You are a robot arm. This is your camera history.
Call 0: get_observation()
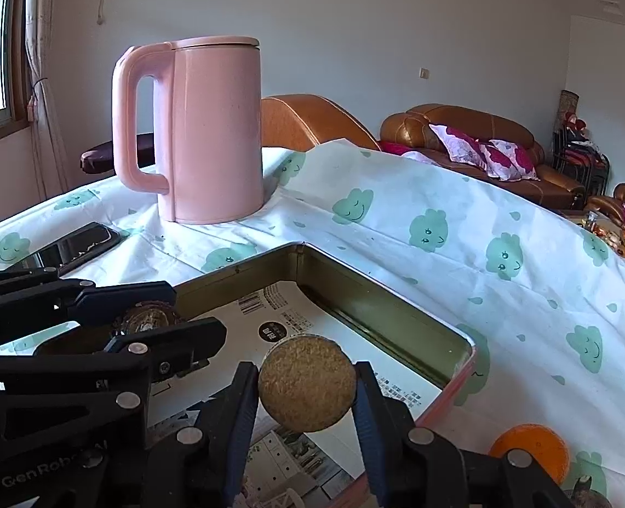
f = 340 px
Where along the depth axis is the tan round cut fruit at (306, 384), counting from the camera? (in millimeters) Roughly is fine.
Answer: 100 mm.
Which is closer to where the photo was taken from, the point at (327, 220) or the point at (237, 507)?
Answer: The point at (237, 507).
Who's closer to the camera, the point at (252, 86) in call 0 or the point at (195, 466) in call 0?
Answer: The point at (195, 466) in call 0, it seems.
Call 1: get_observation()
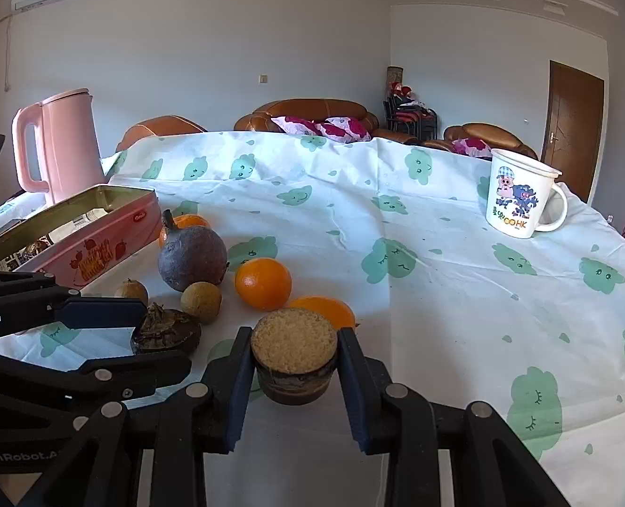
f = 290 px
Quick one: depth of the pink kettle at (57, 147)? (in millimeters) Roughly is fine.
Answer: It's roughly 338 mm from the lens.
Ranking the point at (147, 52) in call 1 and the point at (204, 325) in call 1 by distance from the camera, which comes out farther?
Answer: The point at (147, 52) in call 1 is deeper.
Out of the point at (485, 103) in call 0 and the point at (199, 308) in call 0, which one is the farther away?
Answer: The farther one is the point at (485, 103) in call 0.
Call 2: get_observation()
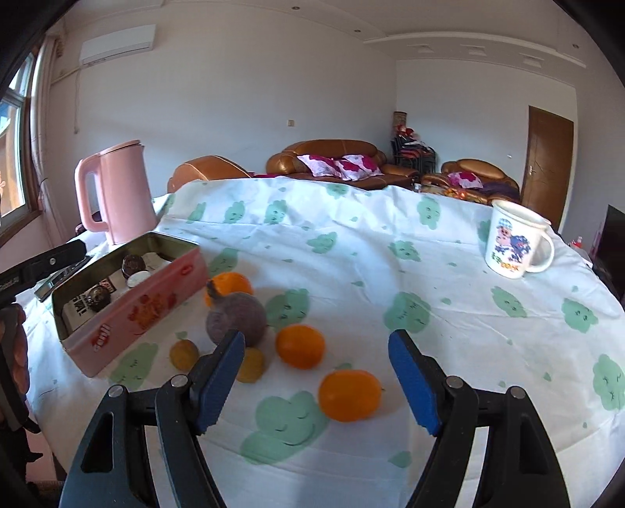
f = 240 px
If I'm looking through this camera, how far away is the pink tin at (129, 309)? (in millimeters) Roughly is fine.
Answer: Estimated at 177 mm.
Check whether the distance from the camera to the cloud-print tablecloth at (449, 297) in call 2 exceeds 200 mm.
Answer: Yep.
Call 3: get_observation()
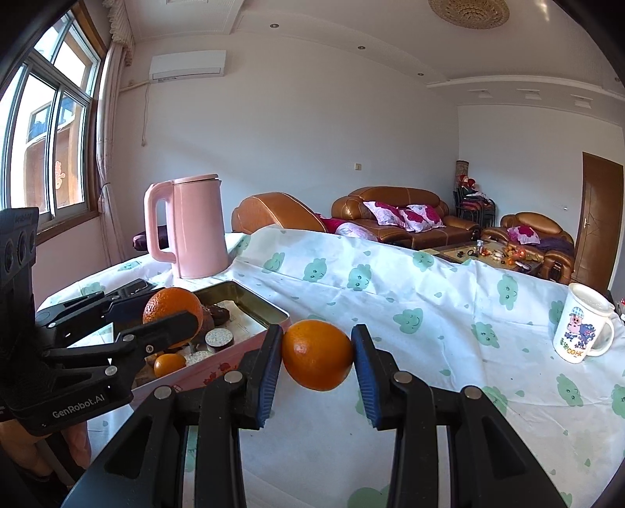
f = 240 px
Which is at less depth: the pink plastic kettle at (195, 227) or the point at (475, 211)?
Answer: The nearer one is the pink plastic kettle at (195, 227).
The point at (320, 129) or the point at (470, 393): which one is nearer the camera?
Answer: It's the point at (470, 393).
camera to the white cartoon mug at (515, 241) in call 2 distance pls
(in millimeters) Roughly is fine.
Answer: Approximately 243 mm.
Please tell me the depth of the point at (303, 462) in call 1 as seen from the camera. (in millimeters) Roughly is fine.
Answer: It's 100 mm away.
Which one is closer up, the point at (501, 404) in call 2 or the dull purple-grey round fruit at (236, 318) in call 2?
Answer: The point at (501, 404) in call 2 is nearer the lens.
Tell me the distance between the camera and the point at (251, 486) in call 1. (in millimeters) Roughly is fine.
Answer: The point at (251, 486) in call 1 sits about 89 mm away.
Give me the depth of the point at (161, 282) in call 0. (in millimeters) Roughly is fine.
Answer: I'd say 158 mm.
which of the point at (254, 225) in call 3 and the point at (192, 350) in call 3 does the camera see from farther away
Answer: My answer is the point at (254, 225) in call 3.
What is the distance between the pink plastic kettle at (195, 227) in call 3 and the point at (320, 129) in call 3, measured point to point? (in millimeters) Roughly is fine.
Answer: Around 2579 mm.
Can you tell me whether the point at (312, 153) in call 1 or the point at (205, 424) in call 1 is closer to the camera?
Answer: The point at (205, 424) in call 1 is in front.
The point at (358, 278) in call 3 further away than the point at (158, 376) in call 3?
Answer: Yep.
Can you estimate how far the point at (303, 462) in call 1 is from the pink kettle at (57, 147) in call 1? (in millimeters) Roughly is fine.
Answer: It comes to 582 mm.
